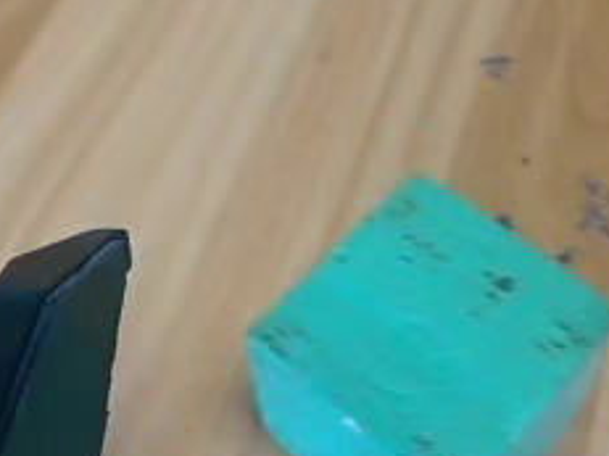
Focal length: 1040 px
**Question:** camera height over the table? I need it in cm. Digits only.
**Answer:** 17.6

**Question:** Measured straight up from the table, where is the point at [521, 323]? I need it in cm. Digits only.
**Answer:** 4.0

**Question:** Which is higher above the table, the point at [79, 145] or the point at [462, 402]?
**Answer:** point at [462, 402]

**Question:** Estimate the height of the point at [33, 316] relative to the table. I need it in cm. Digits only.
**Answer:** 9.5

